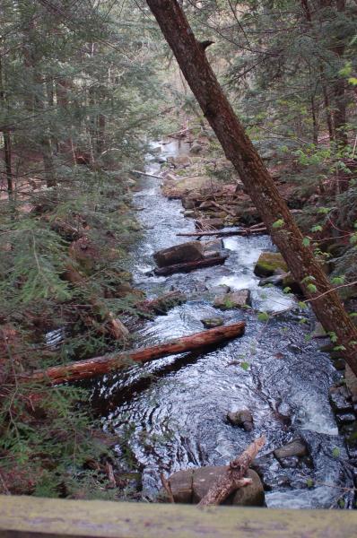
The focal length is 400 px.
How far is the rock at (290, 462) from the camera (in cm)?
526.6
